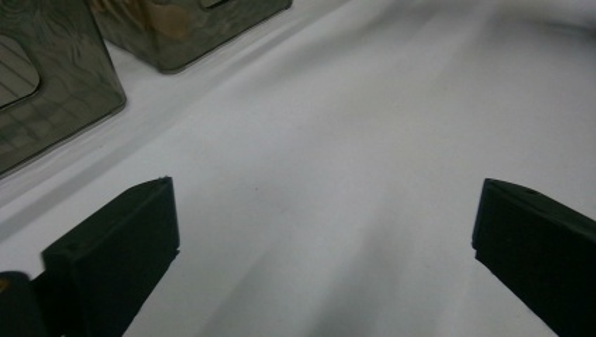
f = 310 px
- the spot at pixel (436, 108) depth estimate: 21.0 centimeters
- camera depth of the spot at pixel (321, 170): 16.7 centimeters
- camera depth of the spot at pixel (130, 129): 17.1 centimeters
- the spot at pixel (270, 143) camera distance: 17.5 centimeters
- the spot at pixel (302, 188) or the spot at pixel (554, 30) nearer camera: the spot at pixel (302, 188)
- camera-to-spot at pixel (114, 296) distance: 6.2 centimeters
